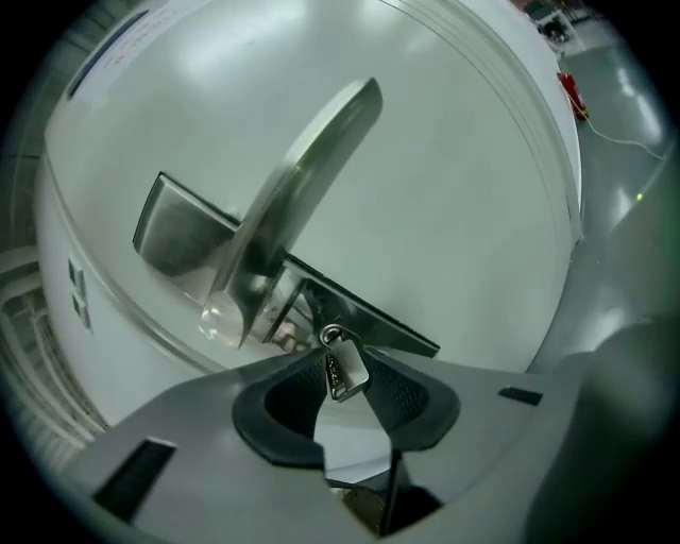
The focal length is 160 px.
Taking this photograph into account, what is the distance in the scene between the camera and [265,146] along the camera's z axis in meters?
0.098

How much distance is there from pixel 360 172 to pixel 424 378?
0.140m

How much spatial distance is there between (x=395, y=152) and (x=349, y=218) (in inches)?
2.99

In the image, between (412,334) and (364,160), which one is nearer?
(364,160)

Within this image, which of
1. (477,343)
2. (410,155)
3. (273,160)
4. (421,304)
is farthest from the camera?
(477,343)

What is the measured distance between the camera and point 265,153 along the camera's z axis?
0.326ft

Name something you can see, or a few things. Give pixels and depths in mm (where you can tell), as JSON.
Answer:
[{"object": "key", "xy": [342, 360]}, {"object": "door handle", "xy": [309, 180], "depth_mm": 52}, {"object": "lock", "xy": [278, 313], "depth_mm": 109}]

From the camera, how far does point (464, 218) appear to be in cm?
14.6

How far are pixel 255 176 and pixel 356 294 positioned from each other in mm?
123

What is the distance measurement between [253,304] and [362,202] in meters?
0.106

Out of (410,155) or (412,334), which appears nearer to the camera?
(410,155)

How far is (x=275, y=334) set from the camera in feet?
0.370

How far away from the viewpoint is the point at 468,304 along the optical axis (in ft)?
0.554

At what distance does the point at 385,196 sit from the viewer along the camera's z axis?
4.91 inches

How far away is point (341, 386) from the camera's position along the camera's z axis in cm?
8.6

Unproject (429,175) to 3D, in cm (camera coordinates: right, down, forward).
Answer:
(8.5, -9.0, 13.0)

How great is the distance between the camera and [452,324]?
0.555ft

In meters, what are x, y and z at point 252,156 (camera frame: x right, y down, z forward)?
(-0.067, -0.085, 0.098)
